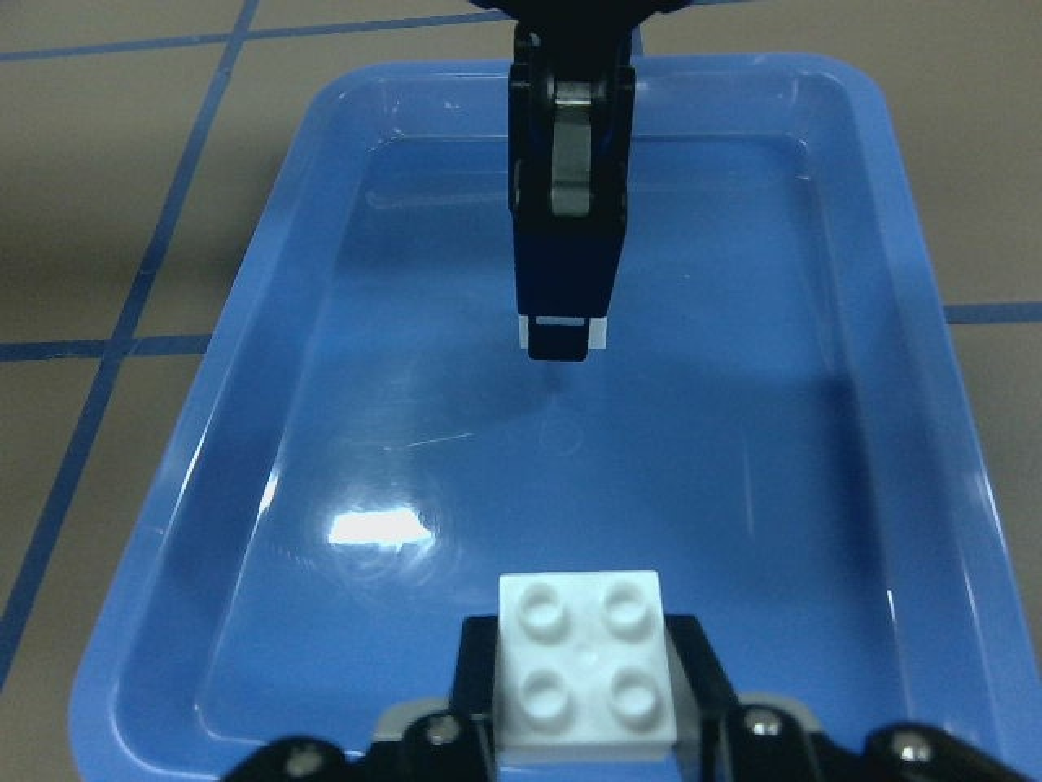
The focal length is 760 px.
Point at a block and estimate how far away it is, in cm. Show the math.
Position in the image: (583, 696)
Opposite edges: (498, 669), (667, 665)
Size in pixels = √((667 − 498)² + (669 − 665)²) = 169 px
True size ≈ 3.2 cm
Depth = focal length × true size ÷ size in pixels = 760 × 3.2 ÷ 169 = 14.4 cm
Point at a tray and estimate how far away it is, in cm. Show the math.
Position in the image: (766, 443)
Opposite edges: (180, 419), (967, 414)
Size in pixels = √((967 − 180)² + (419 − 414)²) = 787 px
True size ≈ 26.3 cm
Depth = focal length × true size ÷ size in pixels = 760 × 26.3 ÷ 787 = 25.4 cm
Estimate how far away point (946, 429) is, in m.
0.236
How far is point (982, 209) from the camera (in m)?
0.330
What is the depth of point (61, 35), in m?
0.489
